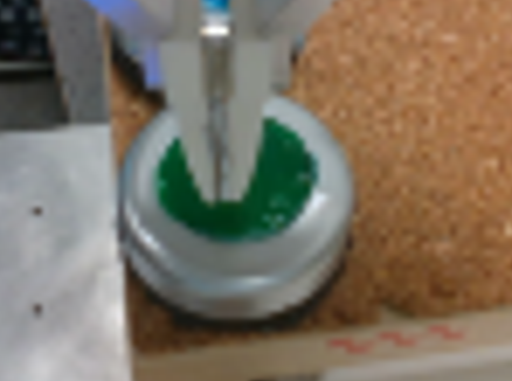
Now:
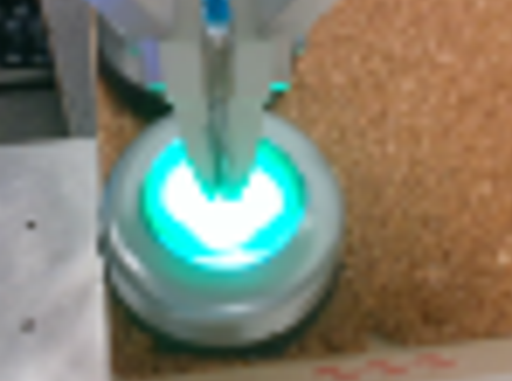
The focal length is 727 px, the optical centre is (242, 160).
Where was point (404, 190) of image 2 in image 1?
[411, 167]
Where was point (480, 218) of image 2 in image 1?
[486, 193]
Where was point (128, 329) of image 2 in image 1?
[147, 305]
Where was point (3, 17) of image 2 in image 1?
[1, 6]
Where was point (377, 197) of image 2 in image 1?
[385, 174]
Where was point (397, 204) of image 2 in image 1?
[405, 181]
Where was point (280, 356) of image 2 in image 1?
[294, 329]
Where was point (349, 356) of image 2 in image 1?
[361, 328]
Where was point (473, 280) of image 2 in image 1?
[480, 253]
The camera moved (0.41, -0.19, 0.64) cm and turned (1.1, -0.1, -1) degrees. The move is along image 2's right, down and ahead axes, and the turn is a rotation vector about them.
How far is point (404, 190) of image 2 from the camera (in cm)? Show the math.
In image 1: (411, 167)
Lens distortion: small
Corrected for the turn = (411, 167) rotated by (-1.1, 0.1, 1) degrees = (412, 184)
Parallax in x = 412 - 404 = 8 px, too small to triangulate
Depth by eye ≈ 24.7 cm
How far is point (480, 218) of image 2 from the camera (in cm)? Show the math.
In image 1: (486, 193)
Lens distortion: small
Corrected for the turn = (486, 193) rotated by (-1.1, 0.1, 1) degrees = (487, 211)
Parallax in x = 487 - 480 = 7 px, too small to triangulate
Depth by eye ≈ 24.3 cm
